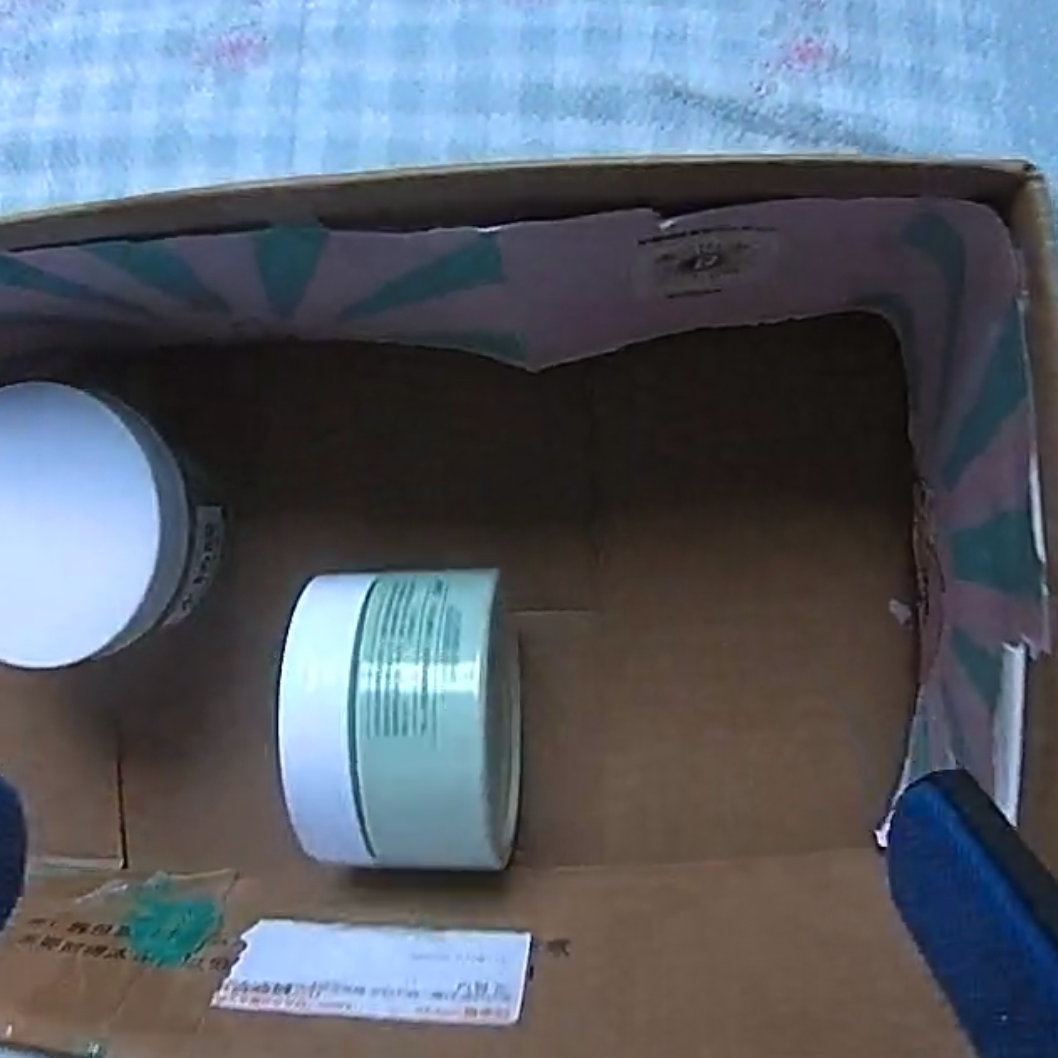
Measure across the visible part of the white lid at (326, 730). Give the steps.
Actual size ≈ 6.1 cm
Edge pixels: (325, 574), (327, 862)
Size in the image = sqrt((327 - 325)^2 + (862 - 574)^2) = 288 px
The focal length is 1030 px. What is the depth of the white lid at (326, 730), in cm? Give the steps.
Depth = focal length * actual size / size in the image = 1030 * 6.1 / 288 = 21.8 cm
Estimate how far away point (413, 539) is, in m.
0.259
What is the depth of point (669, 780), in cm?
24.6
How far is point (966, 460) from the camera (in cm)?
18.9
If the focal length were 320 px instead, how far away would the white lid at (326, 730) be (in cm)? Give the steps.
Depth = focal length * actual size / size in the image = 320 * 6.1 / 288 = 6.8 cm
